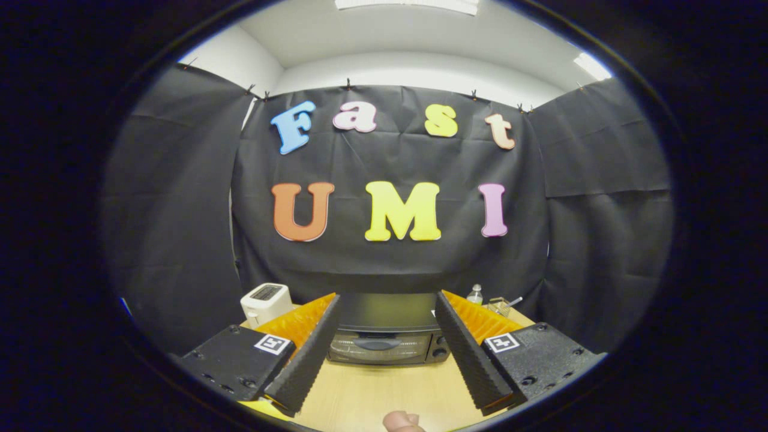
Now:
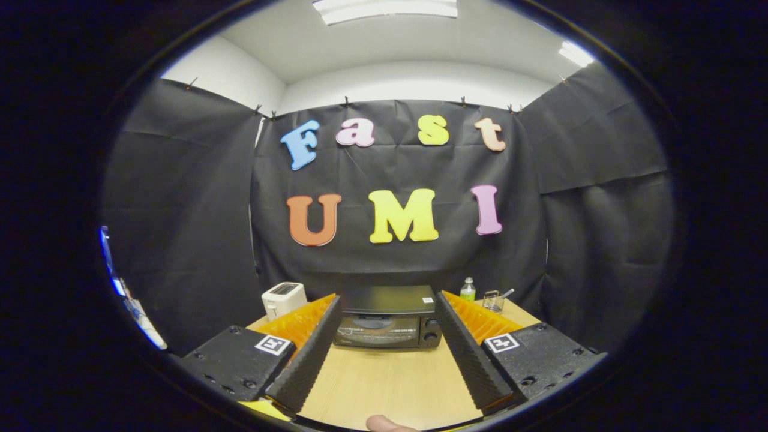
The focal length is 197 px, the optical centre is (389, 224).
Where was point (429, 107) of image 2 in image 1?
[438, 96]
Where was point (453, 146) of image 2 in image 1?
[461, 139]
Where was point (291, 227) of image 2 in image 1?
[276, 219]
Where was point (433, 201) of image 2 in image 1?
[437, 197]
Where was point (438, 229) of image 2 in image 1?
[440, 228]
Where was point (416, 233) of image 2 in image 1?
[416, 232]
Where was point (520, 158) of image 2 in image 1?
[528, 159]
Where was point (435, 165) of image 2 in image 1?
[441, 159]
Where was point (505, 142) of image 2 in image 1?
[514, 141]
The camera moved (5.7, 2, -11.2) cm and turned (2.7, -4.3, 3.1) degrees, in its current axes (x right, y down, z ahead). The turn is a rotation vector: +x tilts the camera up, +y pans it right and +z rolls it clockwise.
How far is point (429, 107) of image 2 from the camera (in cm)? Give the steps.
Match in image 1: (438, 96)
Lens distortion: too large to triangulate
Depth by eye: about 109.6 cm
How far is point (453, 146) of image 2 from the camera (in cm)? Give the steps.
Match in image 1: (461, 139)
Lens distortion: too large to triangulate
Depth by eye: about 105.6 cm
